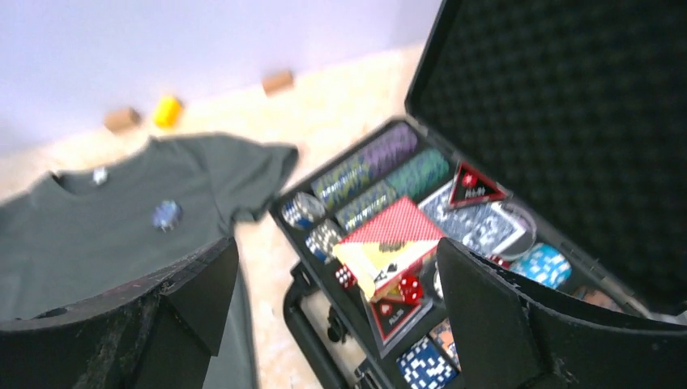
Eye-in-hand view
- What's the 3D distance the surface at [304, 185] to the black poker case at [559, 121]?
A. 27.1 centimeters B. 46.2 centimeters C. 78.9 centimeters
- A.
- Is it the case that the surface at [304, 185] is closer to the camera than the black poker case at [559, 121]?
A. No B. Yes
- A.
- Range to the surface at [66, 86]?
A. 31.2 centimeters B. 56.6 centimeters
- B.
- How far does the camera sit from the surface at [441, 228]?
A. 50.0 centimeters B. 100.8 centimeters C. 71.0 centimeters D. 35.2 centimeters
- D.
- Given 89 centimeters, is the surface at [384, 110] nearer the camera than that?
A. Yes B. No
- A.
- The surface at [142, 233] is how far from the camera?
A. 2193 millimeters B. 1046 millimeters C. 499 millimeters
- C.
